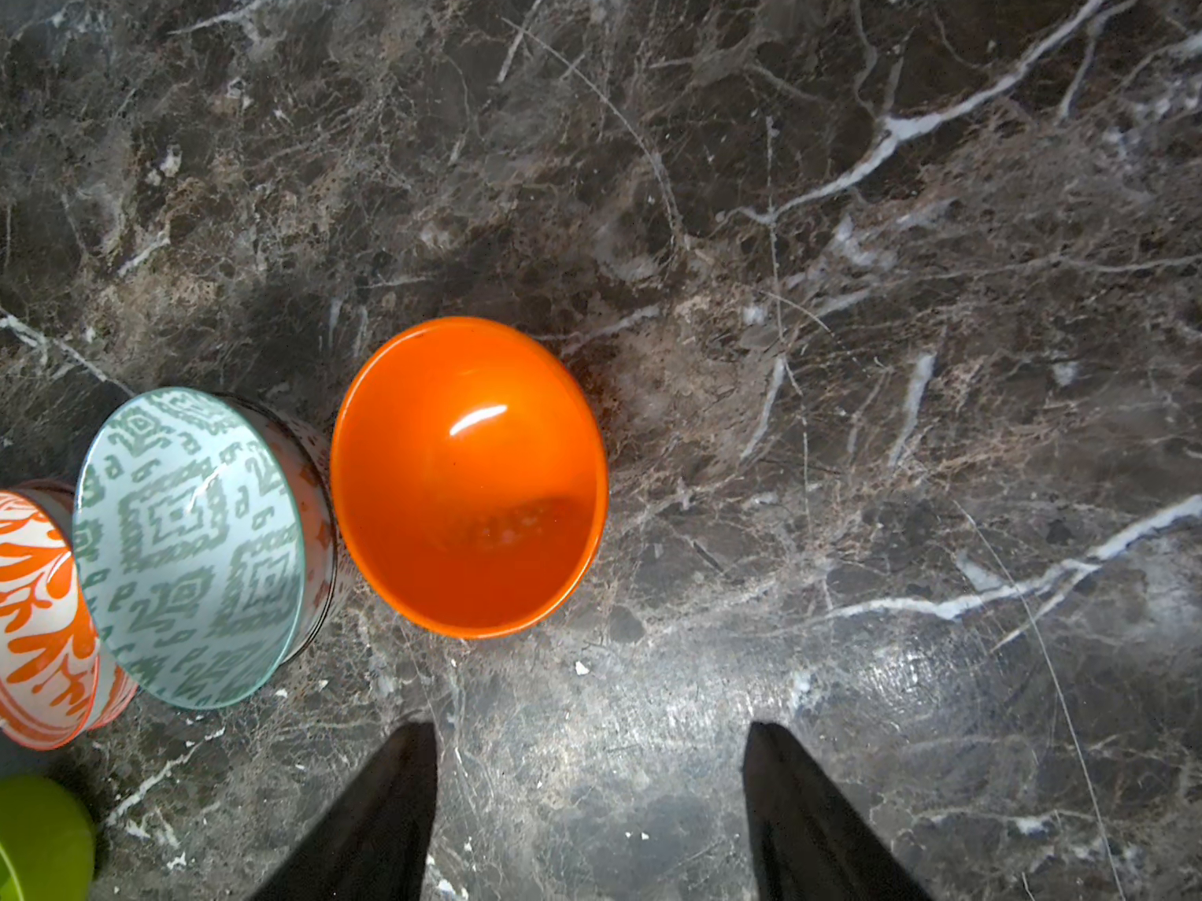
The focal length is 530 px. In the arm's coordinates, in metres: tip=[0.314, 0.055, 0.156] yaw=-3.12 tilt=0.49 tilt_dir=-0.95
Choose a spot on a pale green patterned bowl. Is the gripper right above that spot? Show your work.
Pale green patterned bowl: at (189, 522)
Spot straight below the gripper: (682, 541)
Gap right in the picture ≈ -0.227 m
Gap up in the picture ≈ 0.004 m
Picture right, in the arm's axes = (cos(yaw), sin(yaw)) = (cos(-3.12), sin(-3.12)) = (-1.000, -0.022)
Picture up, in the arm's axes = (-sin(yaw), cos(yaw)) = (0.022, -1.000)
Move = gap right * picture right + gap up * picture up = -0.227 * (-1.000, -0.022) + 0.004 * (0.022, -1.000) = (0.227, 0.001) m
Target = tip + move = (0.314, 0.055) + (0.227, 0.001) = (0.541, 0.056) m
Length of the move = sqrt(0.227^2 + 0.001^2) = 0.227 m
Lined up (within 0.02 m)? 0.227 >= 0.02, so no
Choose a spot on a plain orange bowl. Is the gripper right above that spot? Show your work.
Plain orange bowl: at (467, 437)
Spot straight below the gripper: (682, 541)
Gap right in the picture ≈ -0.093 m
Gap up in the picture ≈ 0.043 m
Picture right, in the arm's axes = (cos(yaw), sin(yaw)) = (cos(-3.12), sin(-3.12)) = (-1.000, -0.022)
Picture up, in the arm's axes = (-sin(yaw), cos(yaw)) = (0.022, -1.000)
Move = gap right * picture right + gap up * picture up = -0.093 * (-1.000, -0.022) + 0.043 * (0.022, -1.000) = (0.094, -0.041) m
Target = tip + move = (0.314, 0.055) + (0.094, -0.041) = (0.408, 0.014) m
Length of the move = sqrt(0.094^2 + (-0.041)^2) = 0.103 m
Lined up (within 0.02 m)? 0.103 >= 0.02, so no
